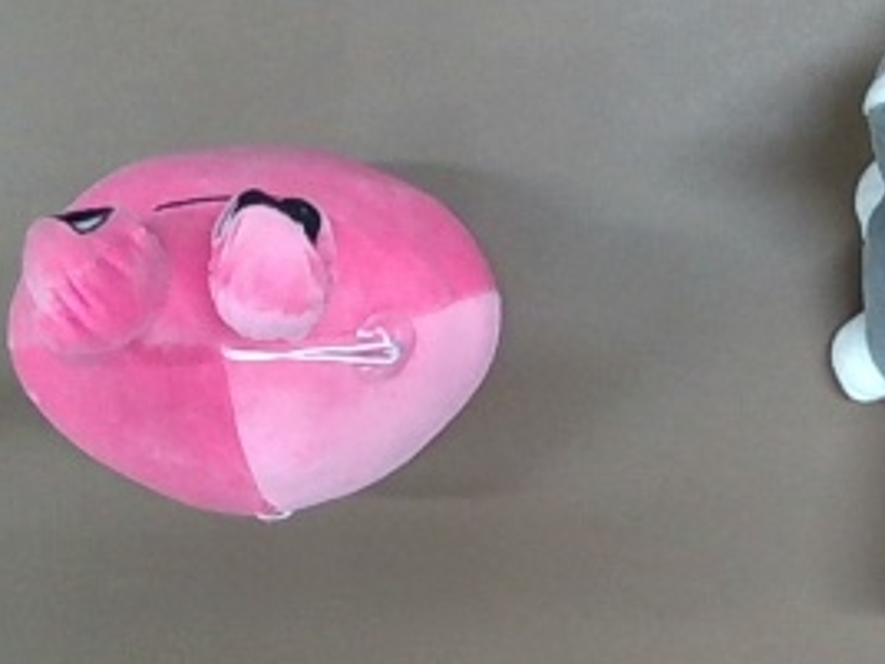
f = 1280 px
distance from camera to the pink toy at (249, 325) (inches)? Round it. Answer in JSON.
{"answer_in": 16}
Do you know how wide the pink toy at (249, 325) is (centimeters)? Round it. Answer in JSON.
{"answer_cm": 18}
